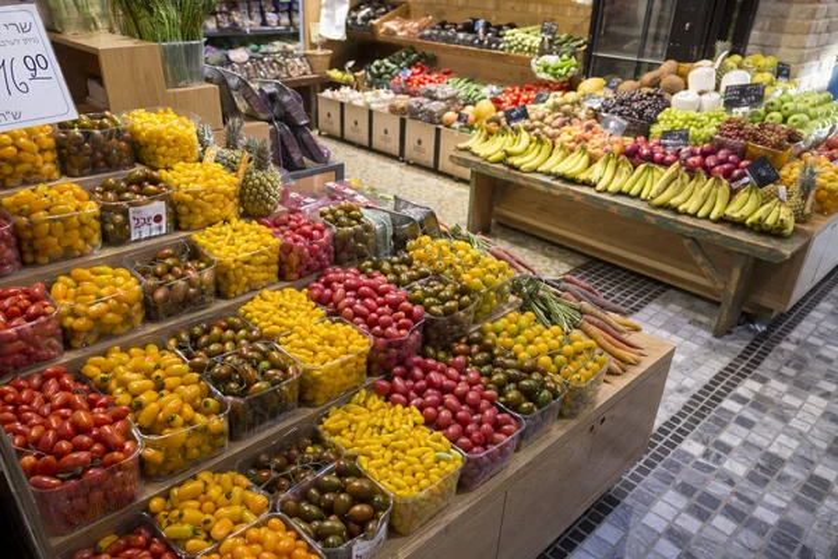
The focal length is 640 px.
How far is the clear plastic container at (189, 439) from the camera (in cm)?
181.5
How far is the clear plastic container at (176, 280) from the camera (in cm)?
229.7
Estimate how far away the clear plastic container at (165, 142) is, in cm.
268.4
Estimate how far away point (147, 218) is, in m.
2.44
